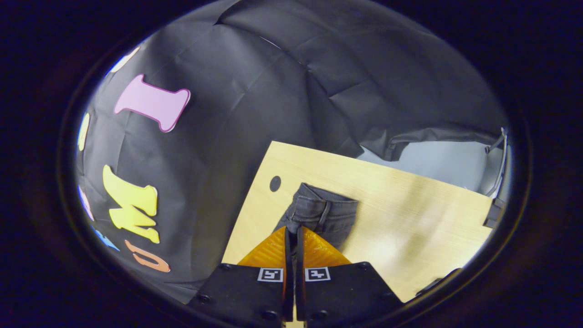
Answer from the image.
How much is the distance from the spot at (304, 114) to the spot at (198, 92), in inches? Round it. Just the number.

18

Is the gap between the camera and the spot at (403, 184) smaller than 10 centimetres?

No.

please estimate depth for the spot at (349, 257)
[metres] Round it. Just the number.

0.21

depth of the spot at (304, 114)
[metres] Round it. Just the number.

0.61

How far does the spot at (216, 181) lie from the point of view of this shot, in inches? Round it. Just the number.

19

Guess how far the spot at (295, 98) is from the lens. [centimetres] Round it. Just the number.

56

